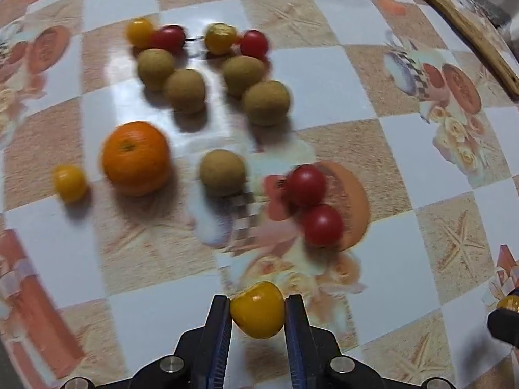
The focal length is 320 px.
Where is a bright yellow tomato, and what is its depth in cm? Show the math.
Location: (258, 315)
Edge pixels: (237, 326), (284, 298)
Span in pixels = √((284 − 237)² + (326 − 298)²) = 55 px
Real span ≈ 2.1 cm
Distance from the camera = focal length × real span / span in pixels = 320 × 2.1 / 55 = 12.2 cm
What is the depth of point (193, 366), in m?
0.079
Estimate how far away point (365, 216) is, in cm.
18.1
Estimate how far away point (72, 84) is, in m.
0.176
